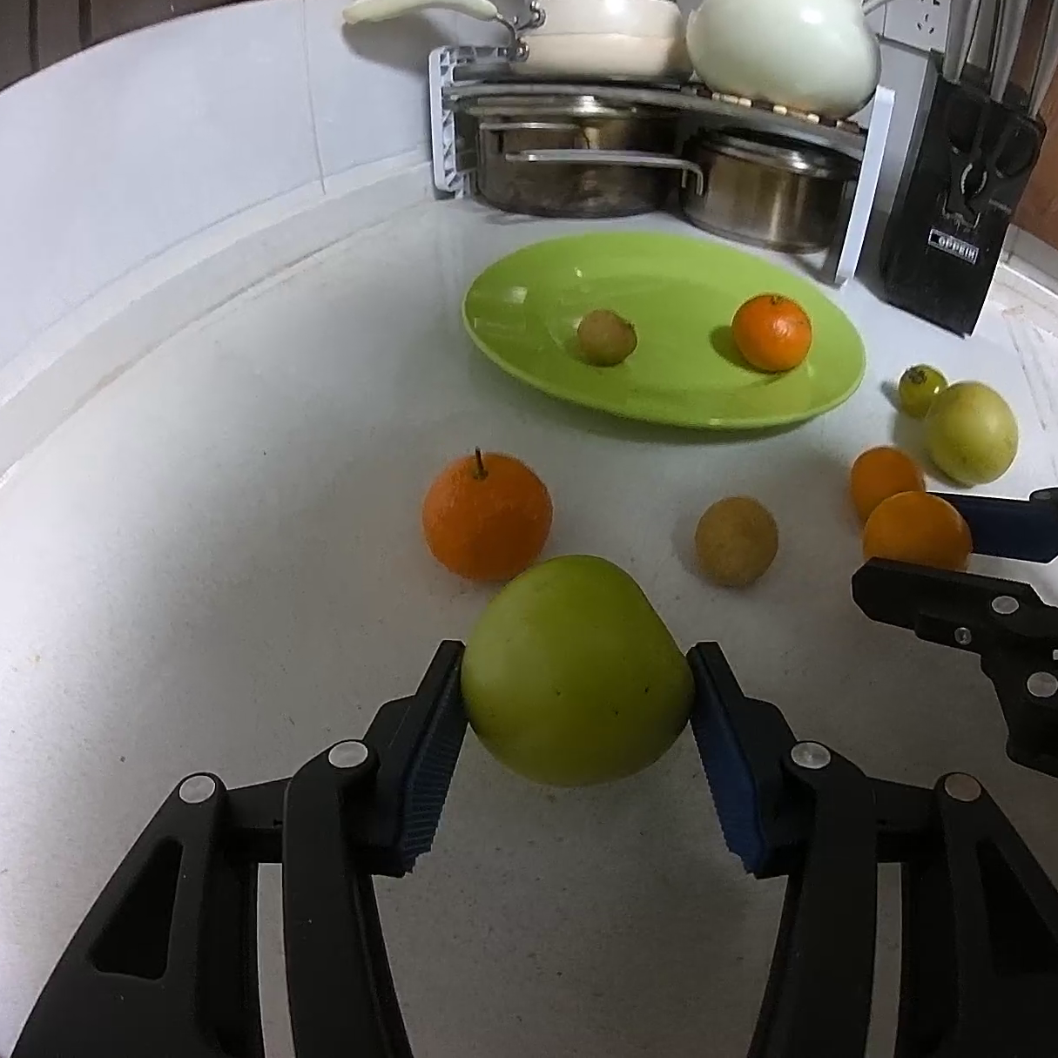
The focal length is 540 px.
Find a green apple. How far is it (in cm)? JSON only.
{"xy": [576, 671], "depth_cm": 8.9}
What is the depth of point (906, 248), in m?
0.314
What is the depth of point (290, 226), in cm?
34.8
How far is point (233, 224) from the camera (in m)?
0.310
